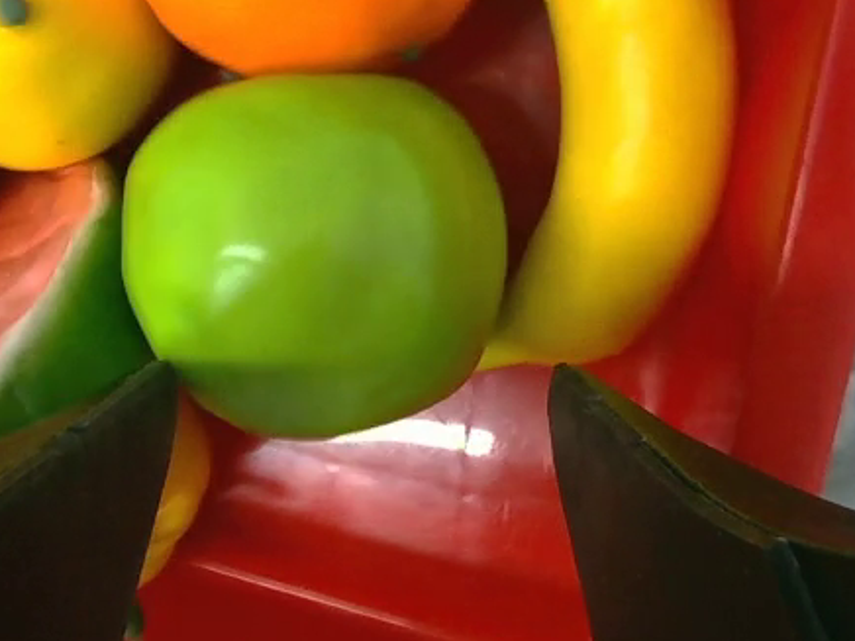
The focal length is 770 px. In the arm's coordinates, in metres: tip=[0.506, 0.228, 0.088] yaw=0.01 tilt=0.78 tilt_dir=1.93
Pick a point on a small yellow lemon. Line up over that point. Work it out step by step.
Small yellow lemon: pixel (2, 28)
Going straight down, the gripper lands at: (358, 383)
Gap right in the image ≈ -0.066 m
Gap up in the image ≈ 0.068 m
Image right, in the arm's axes = (cos(yaw), sin(yaw)) = (cos(0.01), sin(0.01)) = (1.000, 0.010)
Image up, in the arm's axes = (-sin(yaw), cos(yaw)) = (-0.010, 1.000)
Move = gap right × image right + gap up × image up = -0.066 × (1.000, 0.010) + 0.068 × (-0.010, 1.000) = (-0.067, 0.067) m
Target = tip + move = (0.506, 0.228) + (-0.067, 0.067) = (0.439, 0.295) m
Length of the move = √((-0.067)² + 0.067²) = 0.095 m
Already lined up (within 0.02 m)? 0.095 ≥ 0.02, so no
